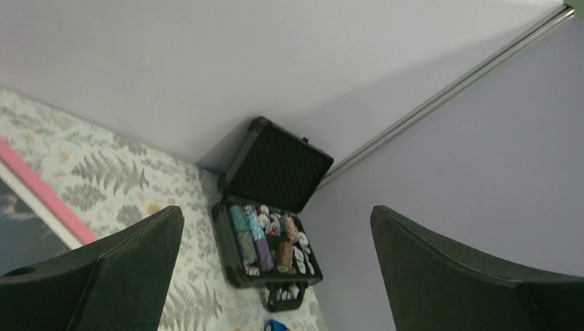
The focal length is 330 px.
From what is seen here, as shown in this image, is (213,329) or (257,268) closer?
(213,329)

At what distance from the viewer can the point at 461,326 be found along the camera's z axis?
3.03 inches

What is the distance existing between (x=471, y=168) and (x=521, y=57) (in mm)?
324

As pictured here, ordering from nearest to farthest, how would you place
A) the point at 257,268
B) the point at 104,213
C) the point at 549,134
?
the point at 104,213
the point at 257,268
the point at 549,134

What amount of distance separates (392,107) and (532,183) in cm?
38.8

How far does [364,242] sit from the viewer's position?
38.27 inches

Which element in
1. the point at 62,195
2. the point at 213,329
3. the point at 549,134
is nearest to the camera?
the point at 62,195

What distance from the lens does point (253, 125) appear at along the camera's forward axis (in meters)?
0.775

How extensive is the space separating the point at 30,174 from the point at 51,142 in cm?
8.6

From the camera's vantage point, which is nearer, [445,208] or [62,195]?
[62,195]

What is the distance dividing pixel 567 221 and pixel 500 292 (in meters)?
0.865

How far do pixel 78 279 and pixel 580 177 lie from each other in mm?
946

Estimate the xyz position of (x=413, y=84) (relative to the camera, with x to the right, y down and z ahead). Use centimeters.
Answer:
(32.9, -22.0, 89.0)

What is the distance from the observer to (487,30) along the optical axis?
2.681ft

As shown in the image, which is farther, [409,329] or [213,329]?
[213,329]

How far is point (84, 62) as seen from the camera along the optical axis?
55.8 cm

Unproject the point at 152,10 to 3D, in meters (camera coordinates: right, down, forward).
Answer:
(-0.231, -0.256, 0.529)

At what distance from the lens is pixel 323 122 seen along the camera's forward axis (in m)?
0.894

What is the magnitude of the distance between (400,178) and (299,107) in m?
0.381

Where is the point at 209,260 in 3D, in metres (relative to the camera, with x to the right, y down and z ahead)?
(-0.177, 0.204, 0.694)

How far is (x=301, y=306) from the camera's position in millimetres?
850

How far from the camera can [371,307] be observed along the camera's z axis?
900 millimetres

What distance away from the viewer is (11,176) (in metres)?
0.472
